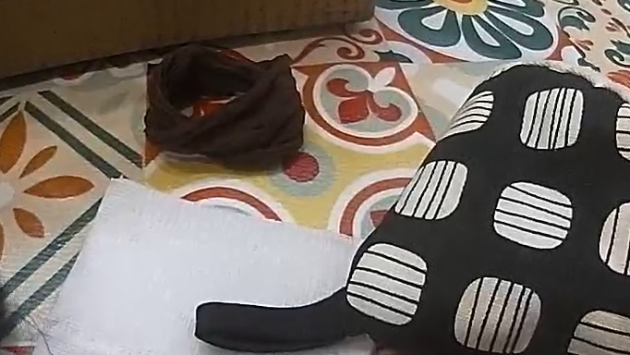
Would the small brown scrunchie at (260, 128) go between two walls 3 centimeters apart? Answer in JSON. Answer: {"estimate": false}
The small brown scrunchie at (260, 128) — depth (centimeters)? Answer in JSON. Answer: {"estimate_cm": 15.7}
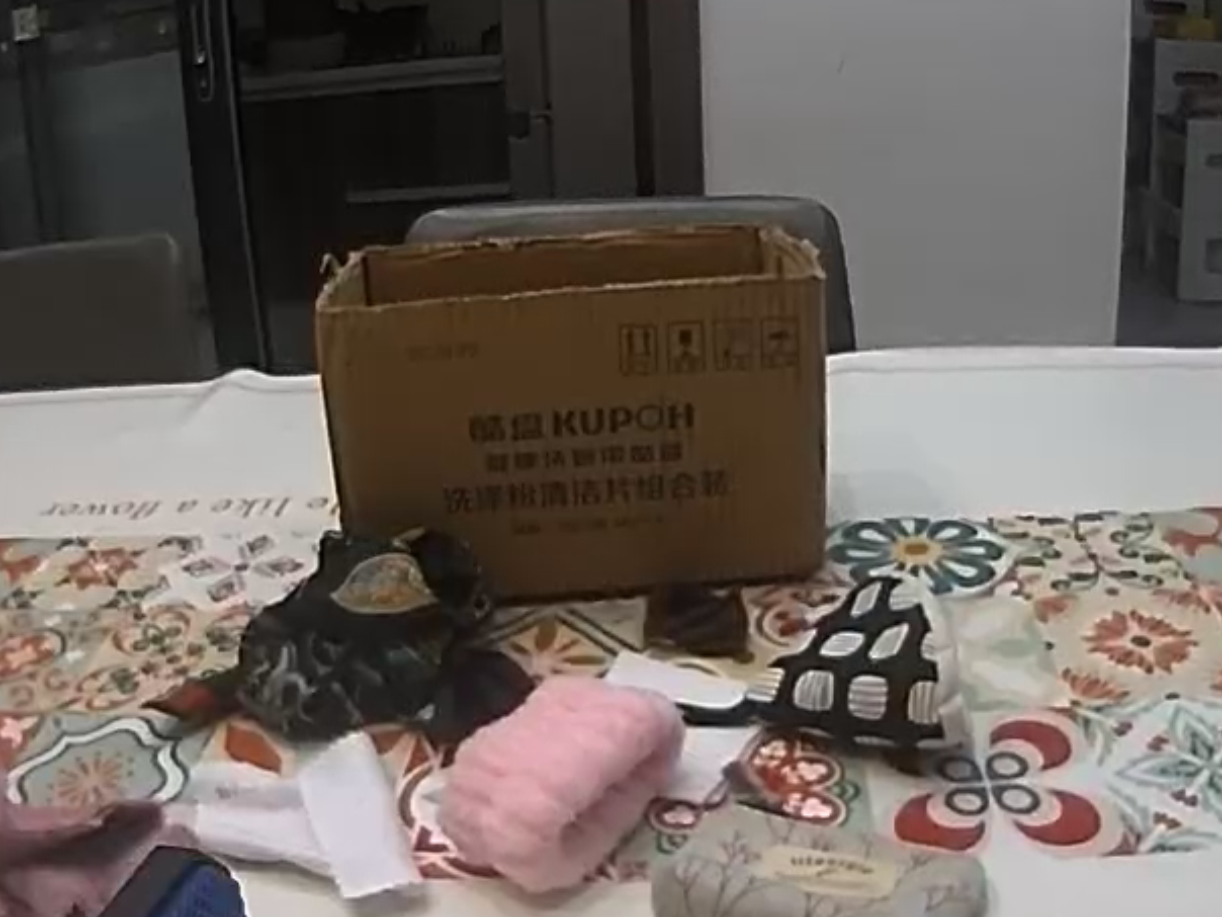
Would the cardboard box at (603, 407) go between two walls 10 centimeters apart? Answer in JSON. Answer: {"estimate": false}
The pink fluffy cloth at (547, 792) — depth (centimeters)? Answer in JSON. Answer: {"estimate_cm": 39.6}
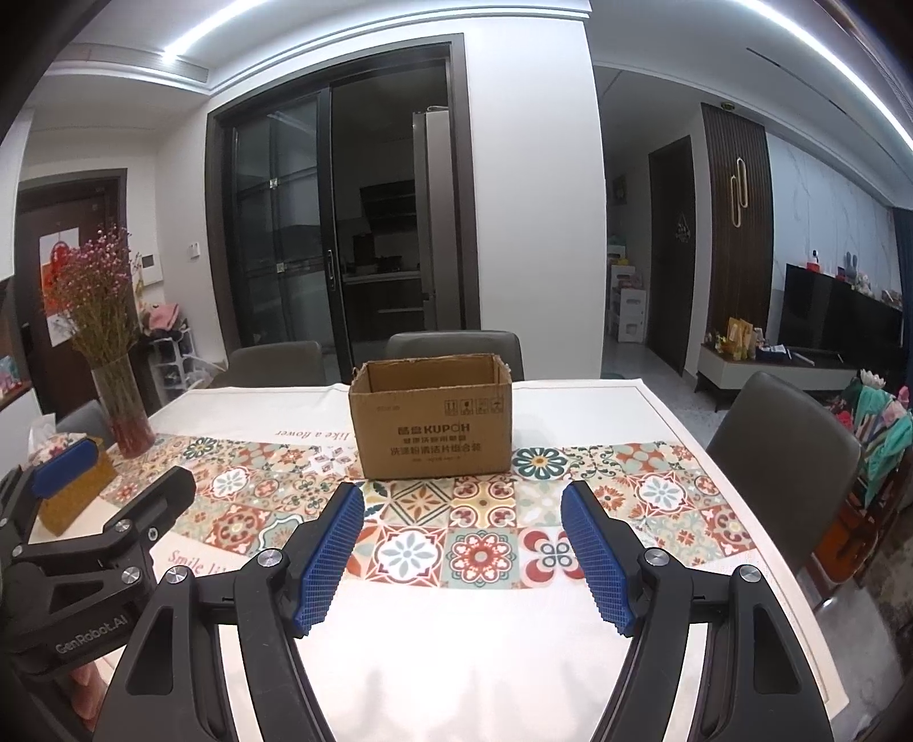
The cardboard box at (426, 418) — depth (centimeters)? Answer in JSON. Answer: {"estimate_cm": 49.1}
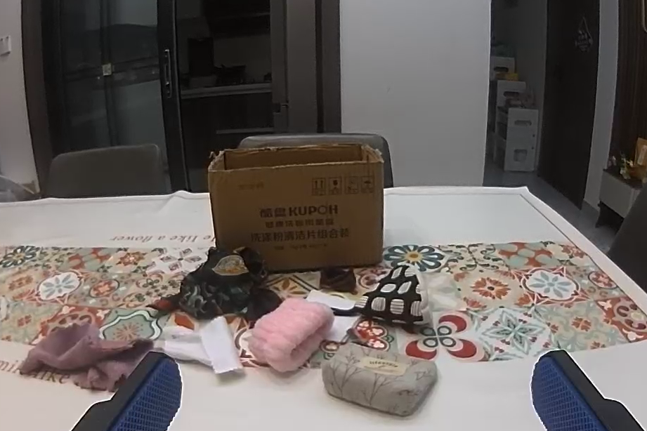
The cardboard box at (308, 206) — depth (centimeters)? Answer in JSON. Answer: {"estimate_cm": 56.5}
